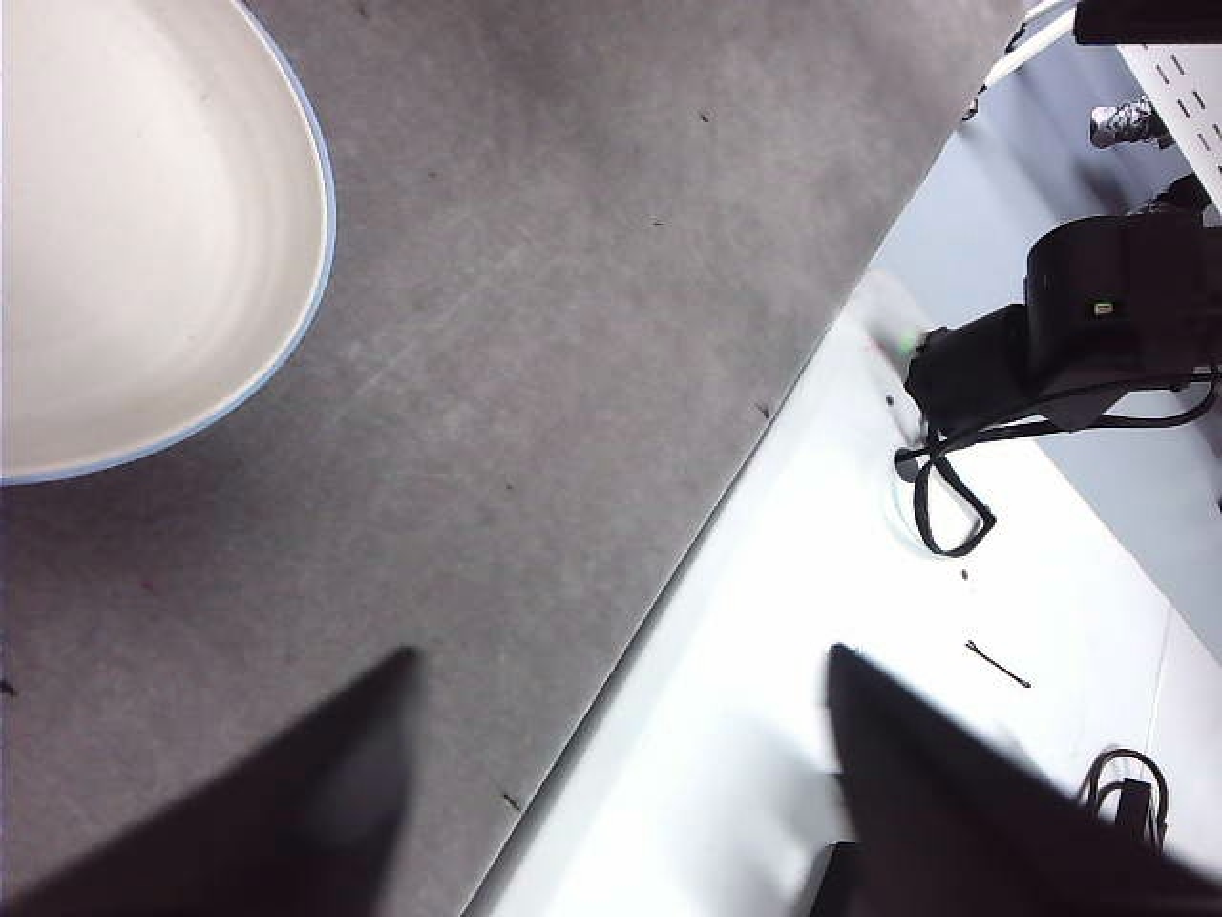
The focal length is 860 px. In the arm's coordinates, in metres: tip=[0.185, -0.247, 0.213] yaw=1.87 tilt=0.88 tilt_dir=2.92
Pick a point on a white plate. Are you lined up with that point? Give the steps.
White plate: pixel (172, 199)
Spot straight below the gripper: (317, 748)
Offset right in the picture ≈ -0.072 m
Offset up in the picture ≈ 0.164 m
Picture right, in the arm's axes = (cos(yaw), sin(yaw)) = (cos(1.87), sin(1.87)) = (-0.295, 0.956)
Picture up, in the arm's axes = (-sin(yaw), cos(yaw)) = (-0.956, -0.295)
Move = offset right * picture right + offset up * picture up = -0.072 * (-0.295, 0.956) + 0.164 * (-0.956, -0.295) = (-0.136, -0.117) m
Goal = tip + move = (0.185, -0.247) + (-0.136, -0.117) = (0.049, -0.364) m
Length of the move = sqrt((-0.136)^2 + (-0.117)^2) = 0.179 m
Lined up (within 0.02 m)? 0.179 >= 0.02, so no
